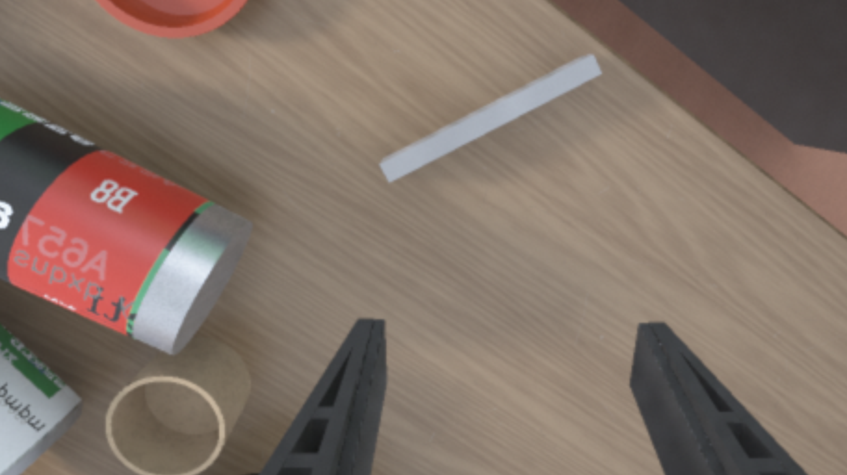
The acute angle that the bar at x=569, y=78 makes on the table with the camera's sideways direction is 28°.
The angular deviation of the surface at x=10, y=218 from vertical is 80°.
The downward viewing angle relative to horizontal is 75°.
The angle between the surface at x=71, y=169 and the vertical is 32°.
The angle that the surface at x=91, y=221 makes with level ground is 30°.
